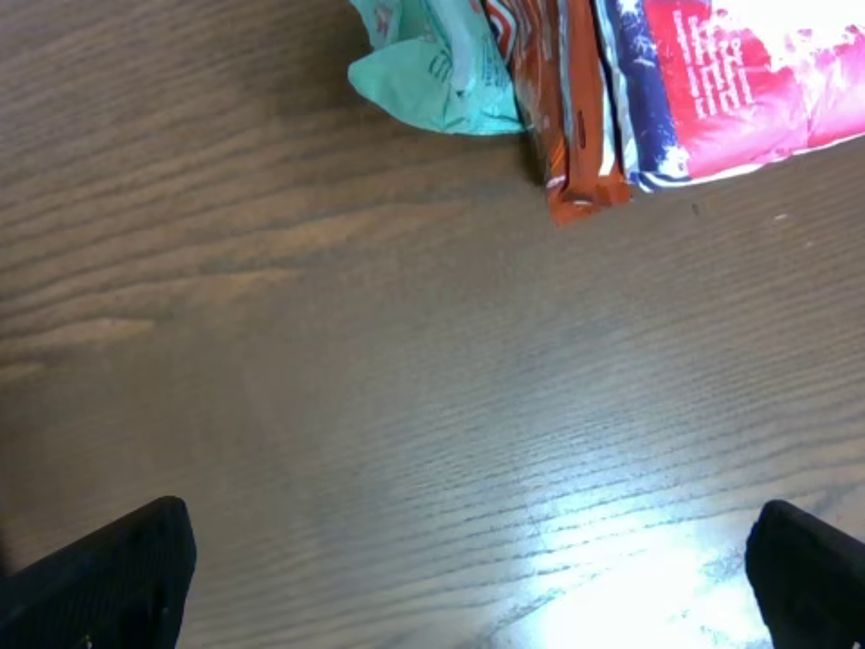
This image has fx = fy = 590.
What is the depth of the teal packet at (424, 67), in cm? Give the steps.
Physical size ≈ 6.4 cm
Edges: (350, 67), (505, 67)
Apparent size = 505 - 350 = 155 px
Distance from the camera = focal length × physical size / apparent size = 590 × 6.4 / 155 = 24.4 cm
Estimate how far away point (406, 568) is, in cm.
27.9
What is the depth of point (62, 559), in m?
0.073
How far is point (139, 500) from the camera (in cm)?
28.3
